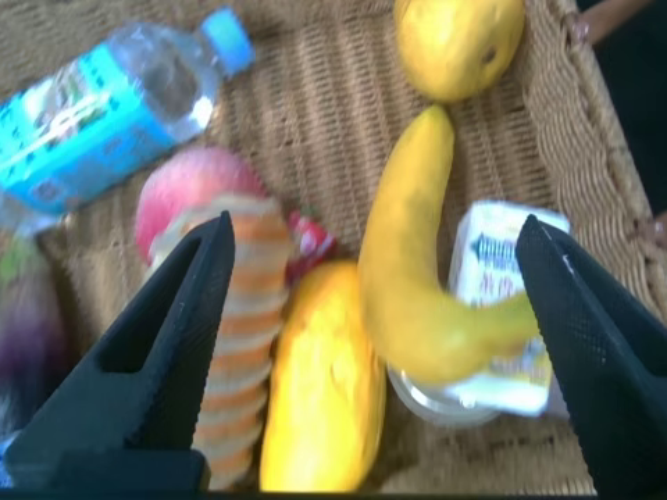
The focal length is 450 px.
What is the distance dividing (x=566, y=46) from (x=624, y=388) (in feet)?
0.705

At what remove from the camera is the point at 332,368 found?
20.3cm

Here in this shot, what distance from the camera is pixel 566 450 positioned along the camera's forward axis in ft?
0.730

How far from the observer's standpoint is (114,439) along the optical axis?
0.065 m

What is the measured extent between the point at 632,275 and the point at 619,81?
0.154 metres

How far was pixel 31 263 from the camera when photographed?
260 mm

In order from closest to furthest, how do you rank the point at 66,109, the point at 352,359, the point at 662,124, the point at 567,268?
the point at 567,268 → the point at 352,359 → the point at 66,109 → the point at 662,124

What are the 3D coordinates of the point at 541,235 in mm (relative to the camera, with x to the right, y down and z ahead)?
(54, -4, 115)

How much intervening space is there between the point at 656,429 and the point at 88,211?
0.305 meters

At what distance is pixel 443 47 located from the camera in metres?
0.235

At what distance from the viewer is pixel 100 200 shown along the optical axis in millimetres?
289

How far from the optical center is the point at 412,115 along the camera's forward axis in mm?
288

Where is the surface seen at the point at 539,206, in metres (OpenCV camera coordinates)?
(0.125, -0.026, 0.270)

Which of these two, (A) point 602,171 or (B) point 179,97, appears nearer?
(A) point 602,171

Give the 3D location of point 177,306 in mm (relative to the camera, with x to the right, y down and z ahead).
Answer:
(-31, 11, 91)

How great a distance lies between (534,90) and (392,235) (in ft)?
0.477

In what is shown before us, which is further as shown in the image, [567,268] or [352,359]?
[352,359]

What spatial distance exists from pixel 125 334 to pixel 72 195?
8.29 inches

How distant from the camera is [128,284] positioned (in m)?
0.276

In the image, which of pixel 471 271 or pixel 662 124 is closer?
pixel 471 271

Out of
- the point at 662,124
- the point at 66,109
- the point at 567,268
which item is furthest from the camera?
the point at 662,124

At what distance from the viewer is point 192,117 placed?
0.263 m
